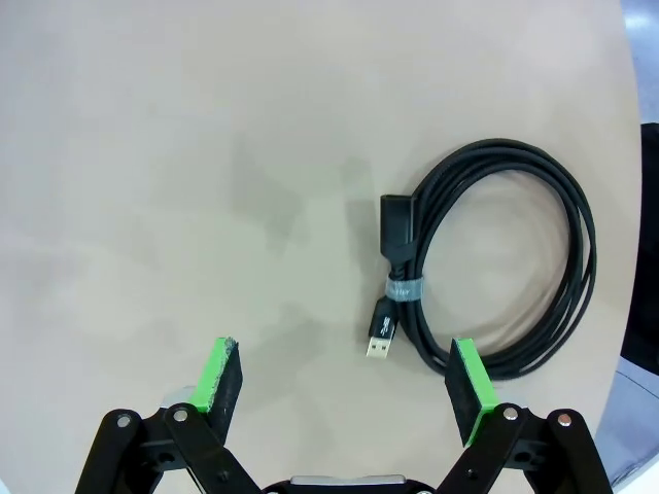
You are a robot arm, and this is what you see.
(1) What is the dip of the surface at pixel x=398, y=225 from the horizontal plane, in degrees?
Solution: 25°.
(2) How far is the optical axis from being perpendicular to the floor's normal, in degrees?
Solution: 76°.
